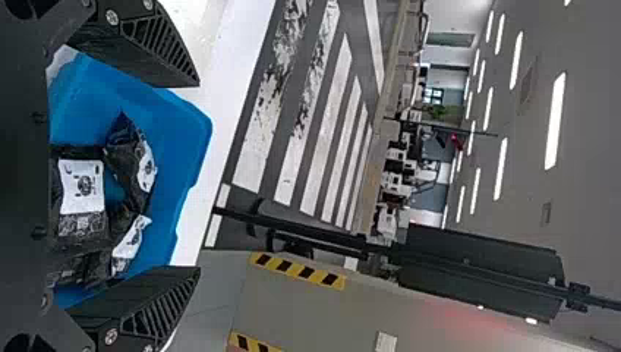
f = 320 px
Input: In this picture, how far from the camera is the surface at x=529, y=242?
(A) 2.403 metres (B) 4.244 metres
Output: (B)
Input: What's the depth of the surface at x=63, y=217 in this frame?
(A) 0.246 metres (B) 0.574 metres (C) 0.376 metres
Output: (C)
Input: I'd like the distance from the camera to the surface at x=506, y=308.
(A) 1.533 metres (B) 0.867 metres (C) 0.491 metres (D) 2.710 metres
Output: (A)
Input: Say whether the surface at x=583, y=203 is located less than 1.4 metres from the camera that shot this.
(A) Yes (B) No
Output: (B)
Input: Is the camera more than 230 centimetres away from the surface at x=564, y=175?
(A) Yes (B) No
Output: (A)
